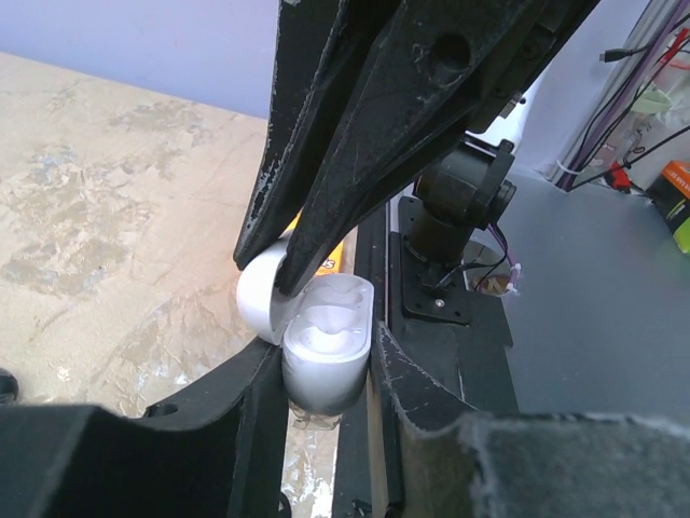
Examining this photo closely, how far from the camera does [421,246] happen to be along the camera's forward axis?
45.0cm

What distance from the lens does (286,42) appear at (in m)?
0.089

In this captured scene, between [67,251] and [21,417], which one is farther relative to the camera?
[67,251]

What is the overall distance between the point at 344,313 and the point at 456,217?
0.297 metres

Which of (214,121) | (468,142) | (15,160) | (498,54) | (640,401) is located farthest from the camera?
(214,121)

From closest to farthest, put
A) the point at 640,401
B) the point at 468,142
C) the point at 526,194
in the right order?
the point at 468,142, the point at 640,401, the point at 526,194

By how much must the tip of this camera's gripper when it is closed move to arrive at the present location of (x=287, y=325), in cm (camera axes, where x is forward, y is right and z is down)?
(-3.1, -1.0, -0.7)

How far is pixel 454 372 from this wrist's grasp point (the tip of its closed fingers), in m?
0.254

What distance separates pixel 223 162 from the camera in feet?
1.732

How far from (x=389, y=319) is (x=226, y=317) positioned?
152mm

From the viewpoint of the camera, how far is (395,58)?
0.082 metres

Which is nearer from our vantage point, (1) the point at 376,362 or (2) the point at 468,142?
(1) the point at 376,362

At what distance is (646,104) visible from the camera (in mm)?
646

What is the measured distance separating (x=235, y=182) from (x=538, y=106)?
1.541 feet

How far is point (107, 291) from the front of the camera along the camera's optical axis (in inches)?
13.79

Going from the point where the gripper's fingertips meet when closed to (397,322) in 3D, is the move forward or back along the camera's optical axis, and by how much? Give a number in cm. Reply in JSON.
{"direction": "forward", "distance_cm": 25.4}

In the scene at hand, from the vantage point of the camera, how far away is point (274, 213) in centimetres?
10.9

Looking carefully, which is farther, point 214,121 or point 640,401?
point 214,121

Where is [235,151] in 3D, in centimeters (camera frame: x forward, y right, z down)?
(55.4, -15.4, -14.6)

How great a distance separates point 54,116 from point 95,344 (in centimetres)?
36.0

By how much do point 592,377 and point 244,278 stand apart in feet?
1.346

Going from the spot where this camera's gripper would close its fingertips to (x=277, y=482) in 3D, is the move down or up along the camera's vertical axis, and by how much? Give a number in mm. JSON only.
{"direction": "down", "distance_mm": 31}

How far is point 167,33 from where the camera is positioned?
606mm

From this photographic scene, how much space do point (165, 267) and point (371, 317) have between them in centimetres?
31.5

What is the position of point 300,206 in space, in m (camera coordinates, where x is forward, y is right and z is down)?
(0.114, -0.014, -0.015)

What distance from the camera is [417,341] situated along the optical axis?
1.276 ft

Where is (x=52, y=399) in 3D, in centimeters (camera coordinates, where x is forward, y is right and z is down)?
(27.9, -20.1, 9.2)
